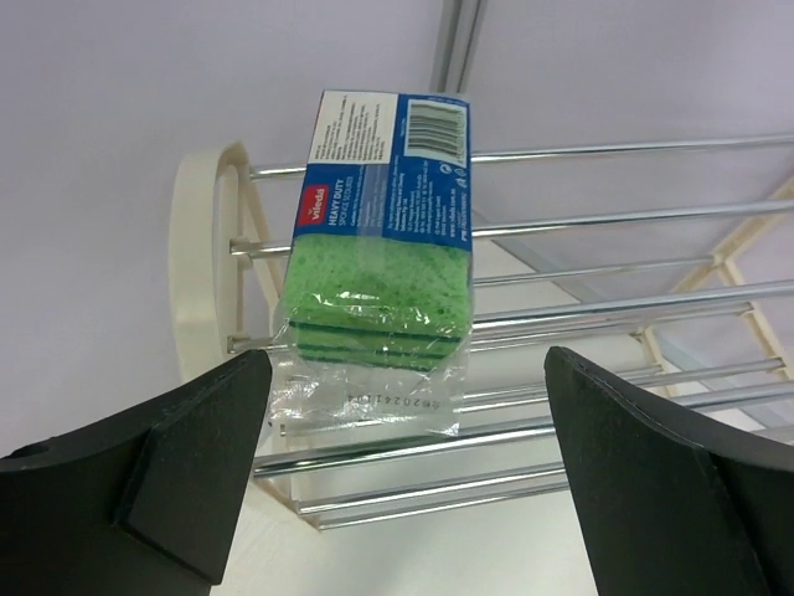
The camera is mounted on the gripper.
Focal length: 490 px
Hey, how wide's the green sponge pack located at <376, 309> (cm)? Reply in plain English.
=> 7.0 centimeters or so.
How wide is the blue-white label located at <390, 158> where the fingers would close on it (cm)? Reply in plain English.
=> Maybe 7.1 centimeters.
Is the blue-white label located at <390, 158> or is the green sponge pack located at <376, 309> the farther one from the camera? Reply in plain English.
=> The blue-white label lies farther out.
